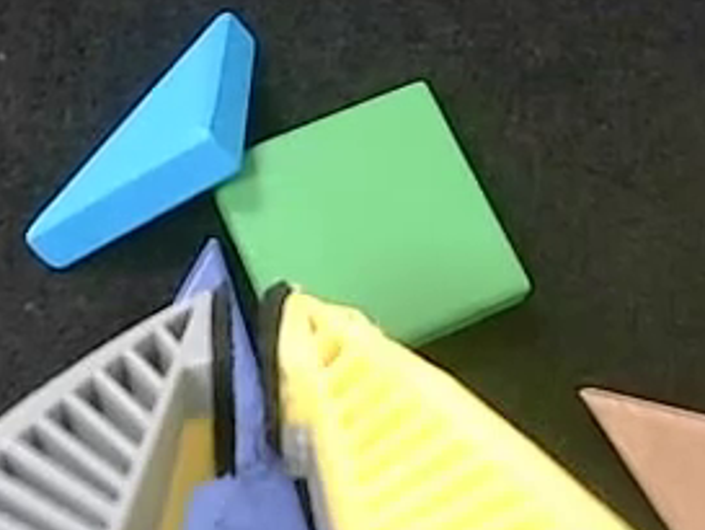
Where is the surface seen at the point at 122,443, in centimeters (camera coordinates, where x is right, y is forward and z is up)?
(-2.0, 10.5, -1.6)

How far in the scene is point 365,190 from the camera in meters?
0.169

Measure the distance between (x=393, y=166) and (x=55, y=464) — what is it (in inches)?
3.14

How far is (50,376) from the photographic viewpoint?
0.554 feet

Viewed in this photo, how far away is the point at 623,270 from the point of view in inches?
7.01

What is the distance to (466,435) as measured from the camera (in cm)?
10.8

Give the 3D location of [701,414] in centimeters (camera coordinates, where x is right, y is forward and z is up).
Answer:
(4.9, 17.2, -2.1)

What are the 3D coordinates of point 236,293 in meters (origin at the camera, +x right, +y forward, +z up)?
(-0.017, 0.173, -0.004)

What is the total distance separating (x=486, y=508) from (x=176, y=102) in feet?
0.288

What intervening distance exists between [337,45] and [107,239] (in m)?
0.049

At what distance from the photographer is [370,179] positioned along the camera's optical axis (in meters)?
0.169

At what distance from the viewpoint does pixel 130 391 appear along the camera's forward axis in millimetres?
117

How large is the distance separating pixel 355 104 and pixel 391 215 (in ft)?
0.082

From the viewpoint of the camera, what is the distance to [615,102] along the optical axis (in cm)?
18.6

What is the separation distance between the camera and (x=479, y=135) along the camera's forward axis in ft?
0.602

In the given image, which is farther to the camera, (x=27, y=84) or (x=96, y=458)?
(x=27, y=84)

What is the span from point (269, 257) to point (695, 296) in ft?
0.208

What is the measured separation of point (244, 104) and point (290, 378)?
0.199 feet

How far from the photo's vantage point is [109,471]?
0.102 metres

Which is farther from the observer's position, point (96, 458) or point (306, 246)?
point (306, 246)
